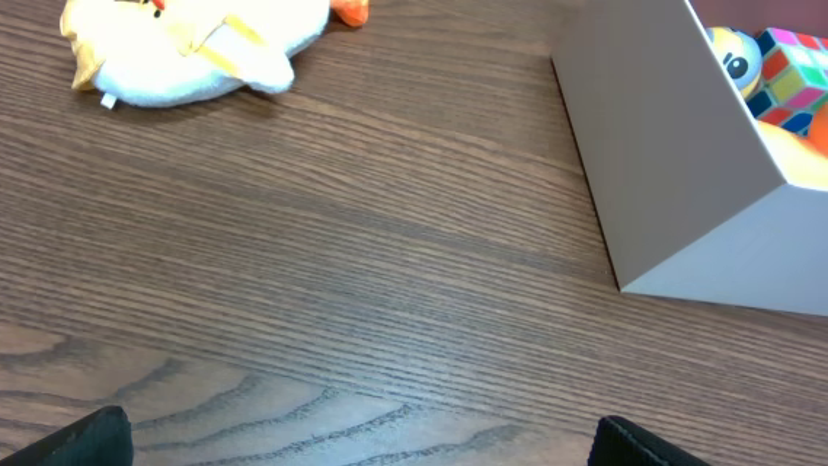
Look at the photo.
<question>To place the colour cube near (790, 95) at the white duck toy near (166, 51), which direction across the image would it travel, left or right?</question>
<answer>left</answer>
<question>What's the vertical direction in the image for the gripper to approach the colour cube near (790, 95)?</question>
<answer>up</answer>
